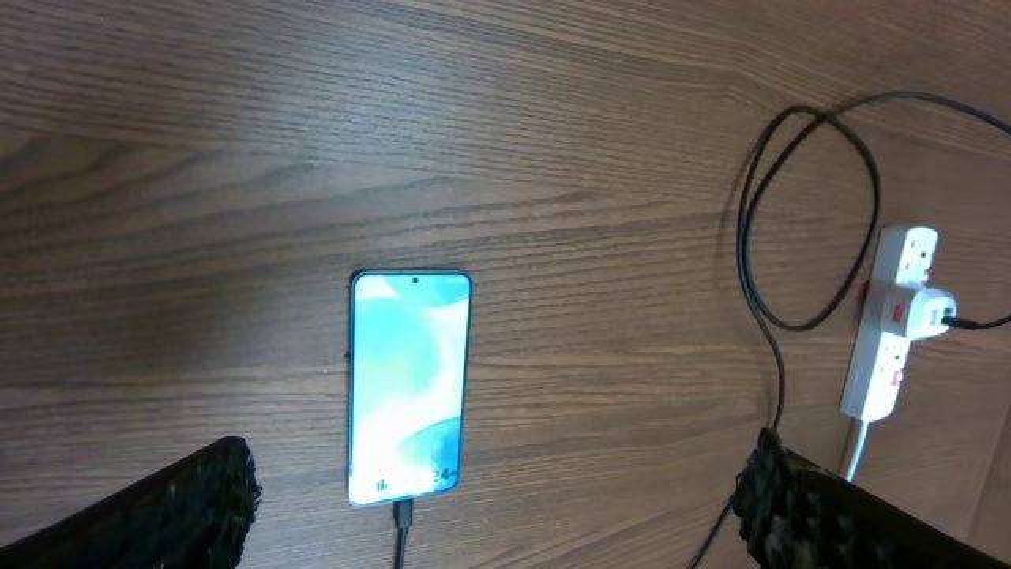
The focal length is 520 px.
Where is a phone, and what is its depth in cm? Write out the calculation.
Position in the image: (408, 302)
Opposite edges: (350, 387), (465, 388)
Span in pixels = √((465 - 350)² + (388 - 387)²) = 115 px
Physical span ≈ 7.5 cm
Distance from the camera = focal length · physical span / span in pixels = 520 · 7.5 / 115 = 33.9 cm
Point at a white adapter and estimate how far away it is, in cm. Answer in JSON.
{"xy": [907, 307], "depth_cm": 48.1}
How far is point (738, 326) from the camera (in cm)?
46.0
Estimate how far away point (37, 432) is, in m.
0.26
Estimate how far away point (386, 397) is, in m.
0.33
